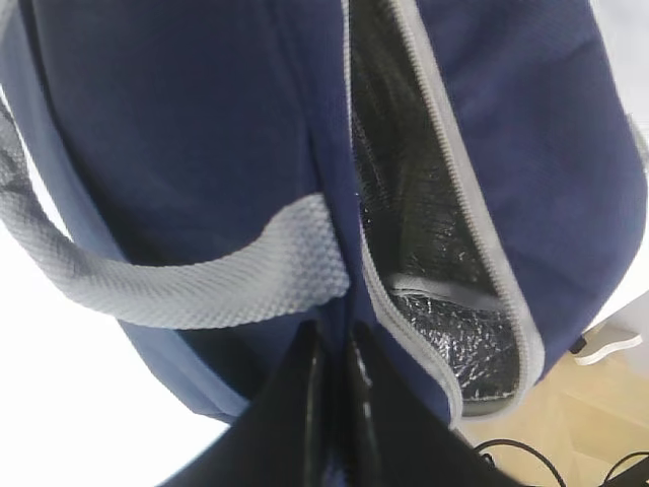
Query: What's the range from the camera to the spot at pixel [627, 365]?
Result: Around 145.9 cm
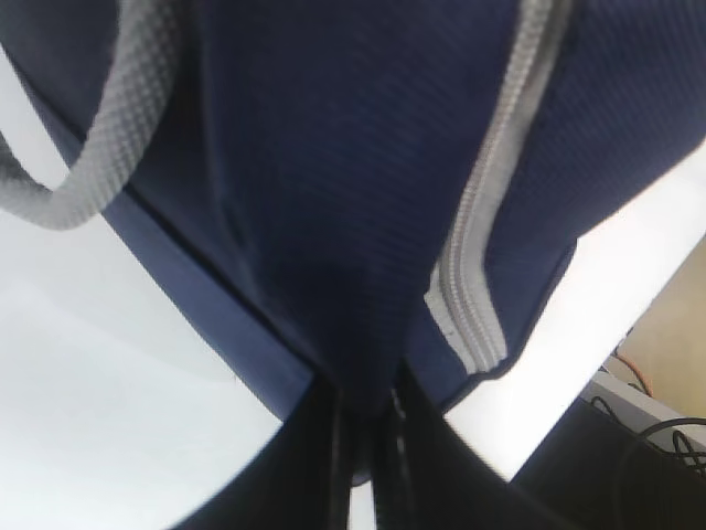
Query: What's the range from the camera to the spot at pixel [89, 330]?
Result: Around 28.3 cm
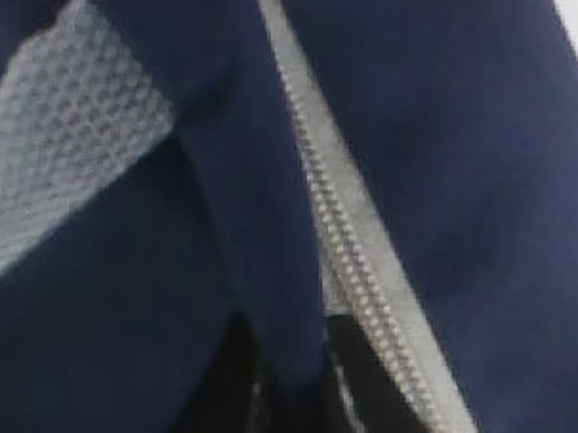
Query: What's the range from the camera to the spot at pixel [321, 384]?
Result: Around 10.0 cm
